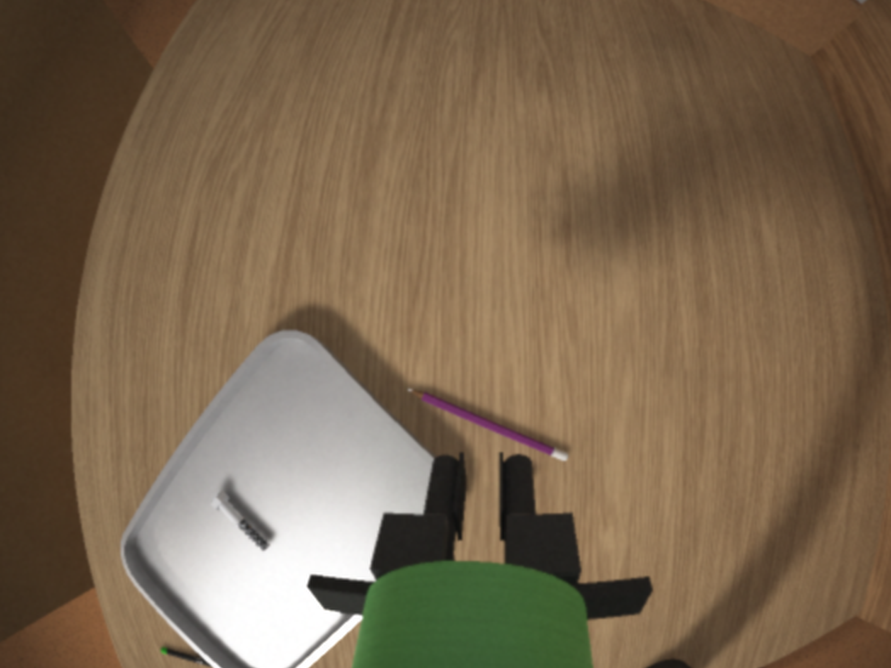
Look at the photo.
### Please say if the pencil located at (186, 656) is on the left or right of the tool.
left

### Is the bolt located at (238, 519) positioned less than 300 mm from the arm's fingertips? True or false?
true

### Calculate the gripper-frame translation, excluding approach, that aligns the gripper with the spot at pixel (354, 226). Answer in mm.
left by 114, up by 63

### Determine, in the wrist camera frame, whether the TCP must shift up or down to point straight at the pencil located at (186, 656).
down

